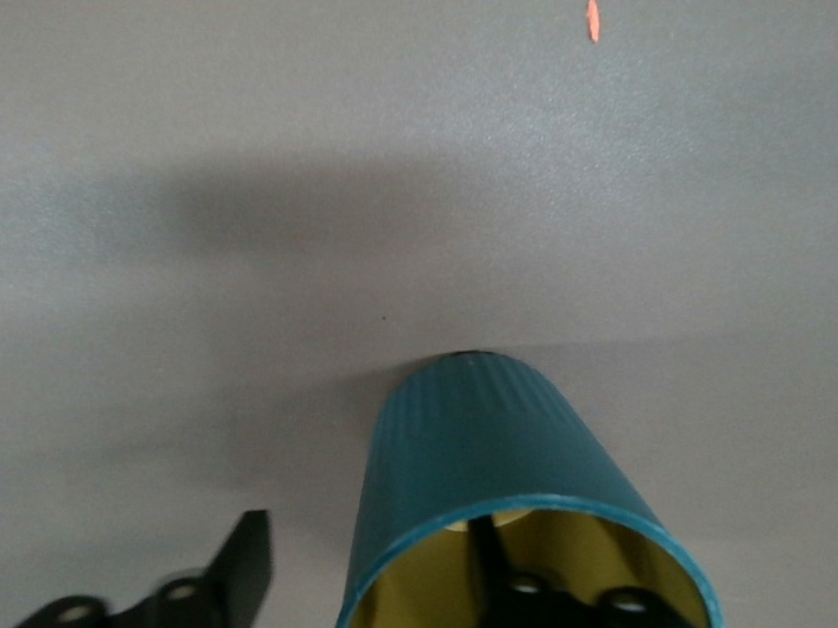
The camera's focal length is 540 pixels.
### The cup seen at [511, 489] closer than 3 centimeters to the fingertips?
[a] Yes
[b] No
[b] No

